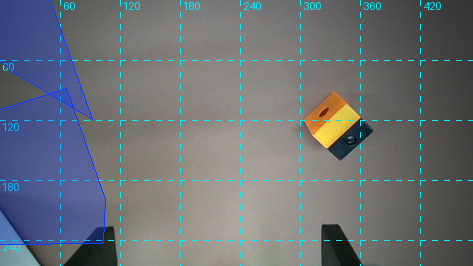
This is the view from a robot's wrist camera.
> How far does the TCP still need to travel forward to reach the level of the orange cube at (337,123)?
~0.364 m
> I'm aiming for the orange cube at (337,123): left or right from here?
right
